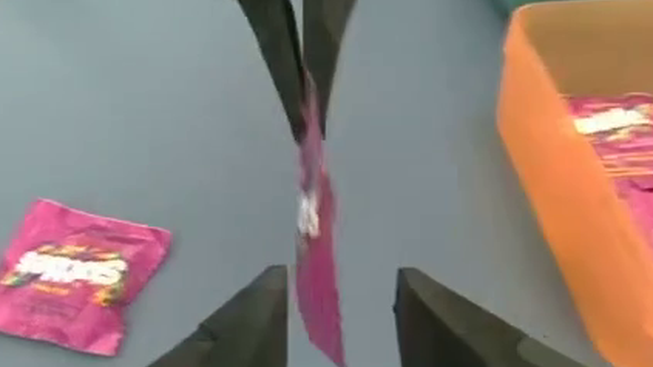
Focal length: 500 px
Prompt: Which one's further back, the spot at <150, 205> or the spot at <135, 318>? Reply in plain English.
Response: The spot at <150, 205>, I'd say.

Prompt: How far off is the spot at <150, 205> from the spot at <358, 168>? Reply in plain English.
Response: Approximately 117 millimeters.

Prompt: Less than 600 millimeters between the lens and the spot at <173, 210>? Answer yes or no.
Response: yes

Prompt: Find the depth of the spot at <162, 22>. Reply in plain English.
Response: The camera is 379 millimeters from the spot at <162, 22>.

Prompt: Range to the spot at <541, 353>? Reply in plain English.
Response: I'd estimate 70 millimeters.

